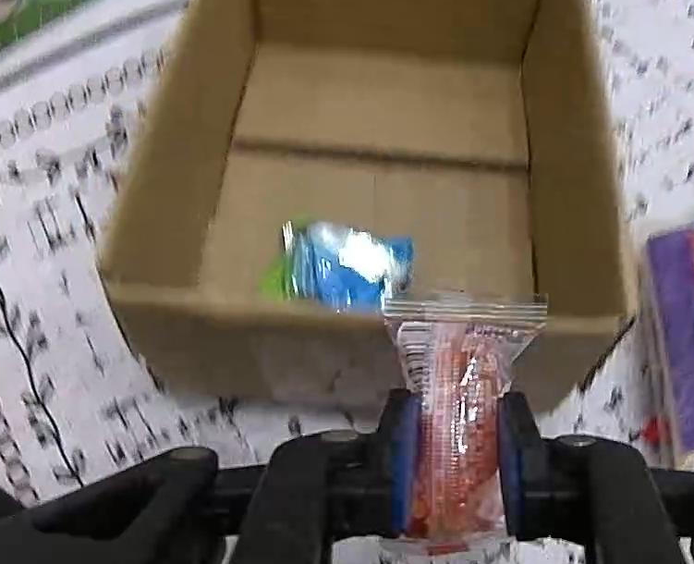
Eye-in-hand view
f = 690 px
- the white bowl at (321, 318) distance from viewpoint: no white bowl in view
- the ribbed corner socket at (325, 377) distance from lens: no ribbed corner socket visible
- viewer distance to the orange snack packet: 13.1cm
- the cardboard box at (365, 357) distance from the spot at pixel (275, 363): 3.0cm
